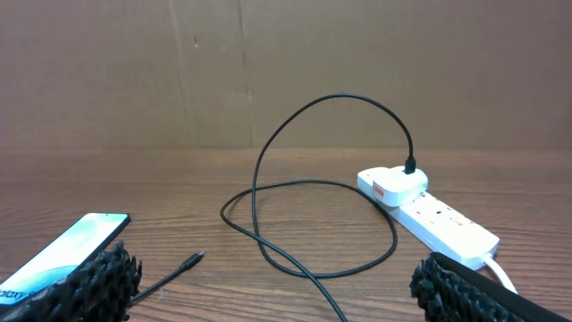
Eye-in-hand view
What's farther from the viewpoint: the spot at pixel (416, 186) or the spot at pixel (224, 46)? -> The spot at pixel (224, 46).
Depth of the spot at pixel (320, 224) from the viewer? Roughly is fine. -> ~39 cm.
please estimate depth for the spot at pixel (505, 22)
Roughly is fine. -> ~48 cm.
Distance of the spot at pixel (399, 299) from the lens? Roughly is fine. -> ~28 cm.
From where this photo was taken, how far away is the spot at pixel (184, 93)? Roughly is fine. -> ~63 cm.
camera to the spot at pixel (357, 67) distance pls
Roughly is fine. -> ~55 cm.
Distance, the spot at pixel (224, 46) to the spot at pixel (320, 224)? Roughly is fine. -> ~40 cm.
